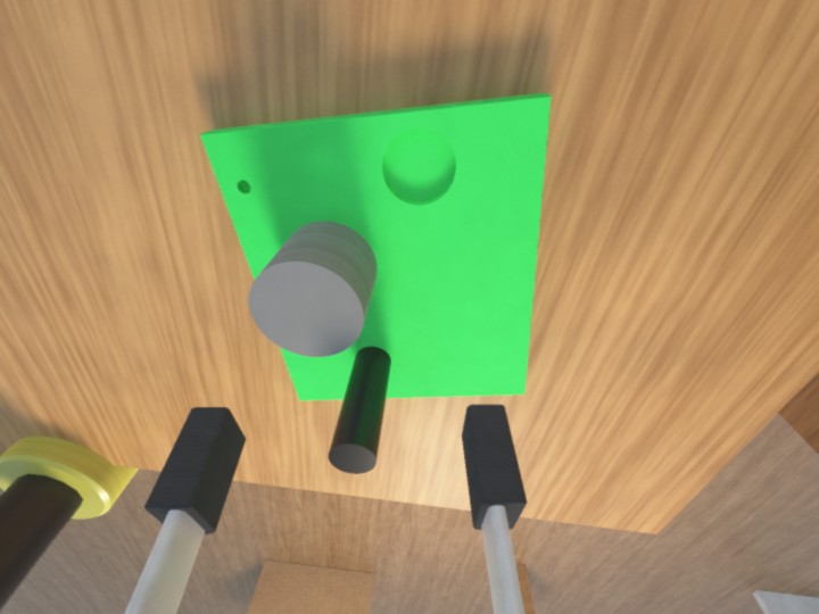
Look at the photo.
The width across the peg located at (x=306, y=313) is 1.8 inches.
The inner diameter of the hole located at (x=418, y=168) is 1.2 inches.
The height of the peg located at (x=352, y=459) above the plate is 2.5 inches.
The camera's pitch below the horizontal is 56 deg.
